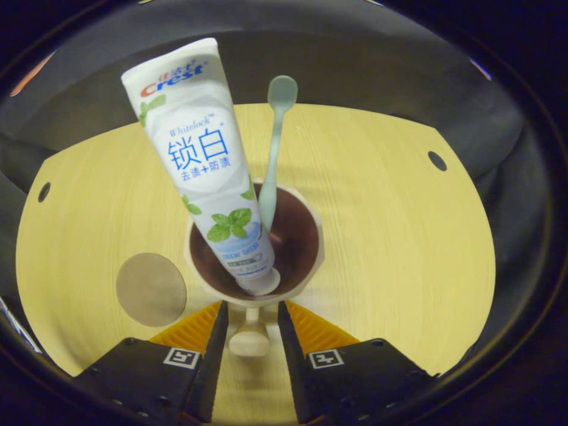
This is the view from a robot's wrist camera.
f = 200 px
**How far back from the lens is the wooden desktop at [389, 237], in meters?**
It's 0.210 m away.

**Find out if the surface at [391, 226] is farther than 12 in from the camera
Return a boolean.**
False

